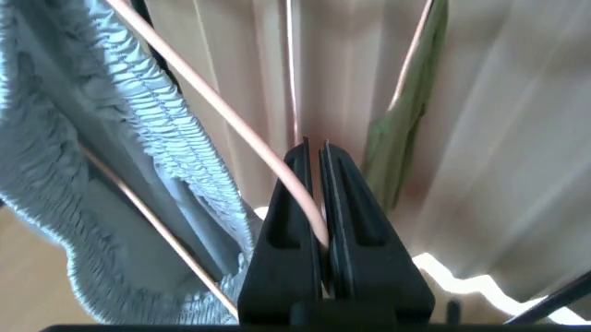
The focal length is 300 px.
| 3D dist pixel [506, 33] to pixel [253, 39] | 19 inches |
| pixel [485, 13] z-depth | 20 inches |
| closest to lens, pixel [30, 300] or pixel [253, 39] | pixel [253, 39] |
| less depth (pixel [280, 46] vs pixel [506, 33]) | pixel [506, 33] |
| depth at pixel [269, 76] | 28 inches |
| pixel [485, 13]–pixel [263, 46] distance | 17 inches |
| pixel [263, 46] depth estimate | 26 inches |
